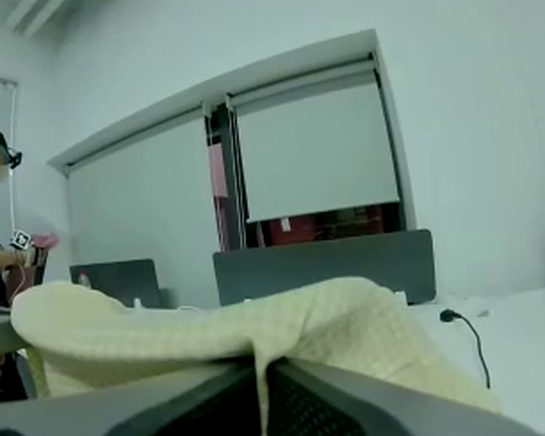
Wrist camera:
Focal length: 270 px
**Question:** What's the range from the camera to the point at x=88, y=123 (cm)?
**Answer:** Somewhere near 142.4 cm.

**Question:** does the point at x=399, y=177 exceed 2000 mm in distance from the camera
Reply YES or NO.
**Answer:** NO

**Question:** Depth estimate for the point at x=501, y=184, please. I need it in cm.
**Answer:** Roughly 74.2 cm.

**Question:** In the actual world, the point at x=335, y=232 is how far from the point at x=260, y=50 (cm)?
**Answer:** It's about 84.9 cm.

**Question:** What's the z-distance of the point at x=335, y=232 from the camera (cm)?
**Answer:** About 118.9 cm.

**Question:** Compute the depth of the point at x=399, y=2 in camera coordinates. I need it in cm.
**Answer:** I'd estimate 82.8 cm.

